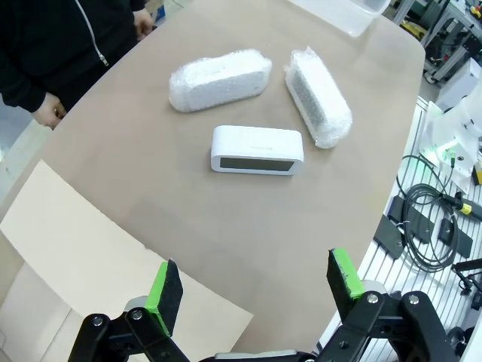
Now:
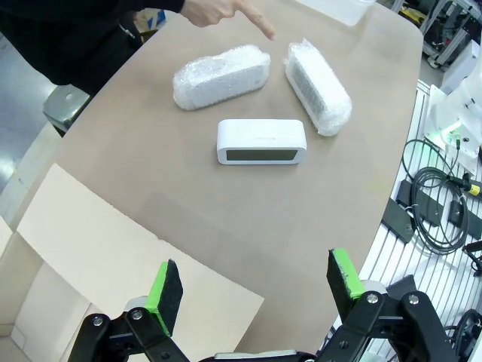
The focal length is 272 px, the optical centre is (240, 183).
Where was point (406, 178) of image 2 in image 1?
[399, 194]
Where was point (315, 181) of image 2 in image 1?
[310, 194]
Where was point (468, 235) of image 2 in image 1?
[456, 254]
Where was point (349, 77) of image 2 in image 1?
[350, 89]
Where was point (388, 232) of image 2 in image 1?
[378, 248]
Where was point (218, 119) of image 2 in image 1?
[213, 124]
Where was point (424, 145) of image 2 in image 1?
[418, 161]
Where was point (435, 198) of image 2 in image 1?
[427, 216]
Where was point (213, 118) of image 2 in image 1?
[209, 123]
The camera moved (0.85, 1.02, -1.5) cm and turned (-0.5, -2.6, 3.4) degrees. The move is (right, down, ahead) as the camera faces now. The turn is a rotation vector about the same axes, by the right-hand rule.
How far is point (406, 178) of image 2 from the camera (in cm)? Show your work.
Same point in image 1: (399, 194)
Lens distortion: too large to triangulate
Estimated depth ≈ 61.3 cm
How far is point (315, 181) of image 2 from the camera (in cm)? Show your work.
Same point in image 1: (310, 194)
Lens distortion: small
Without the rotation = (310, 194) rotated by (0.5, 2.6, -3.4) degrees = (324, 187)
Disparity in x = 324 − 315 = 9 px, too small to triangulate
Estimated depth ≈ 45.1 cm
